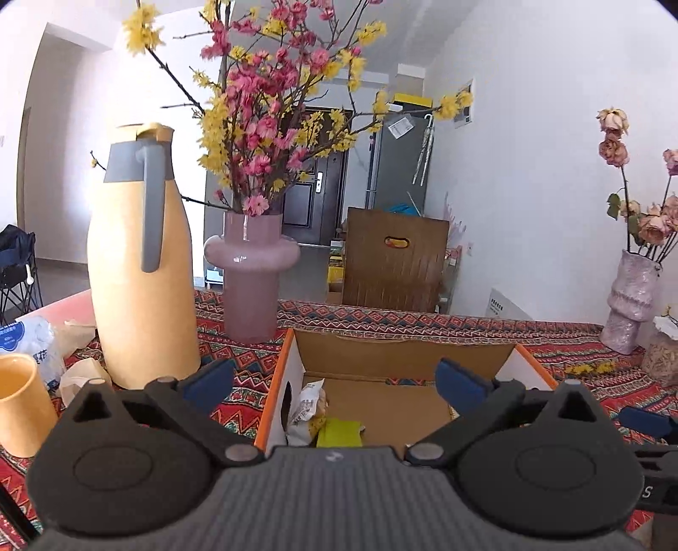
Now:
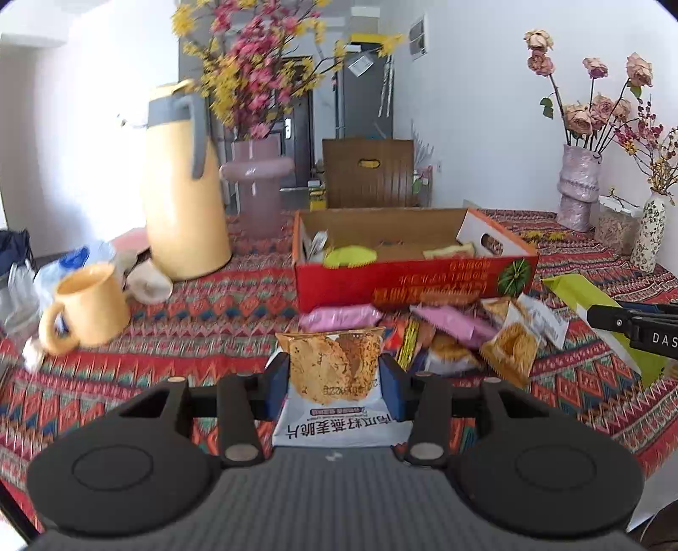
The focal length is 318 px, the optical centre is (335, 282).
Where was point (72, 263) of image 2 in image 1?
[3, 343]
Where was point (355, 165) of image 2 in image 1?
[380, 242]
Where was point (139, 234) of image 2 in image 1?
hidden
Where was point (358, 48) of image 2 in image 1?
[400, 108]
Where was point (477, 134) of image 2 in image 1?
[517, 219]
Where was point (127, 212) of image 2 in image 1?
hidden
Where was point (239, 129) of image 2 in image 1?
[237, 193]
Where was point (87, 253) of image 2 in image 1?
[22, 332]
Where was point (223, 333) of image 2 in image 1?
hidden
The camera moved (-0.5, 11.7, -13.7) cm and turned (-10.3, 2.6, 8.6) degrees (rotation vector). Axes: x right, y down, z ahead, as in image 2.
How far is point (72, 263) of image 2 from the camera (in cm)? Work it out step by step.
In image 1: (3, 343)
Lens distortion: too large to triangulate
Estimated depth ≈ 33.8 cm
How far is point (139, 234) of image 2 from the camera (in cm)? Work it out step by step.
In image 1: hidden, so can't triangulate
Estimated depth ≈ 66.7 cm
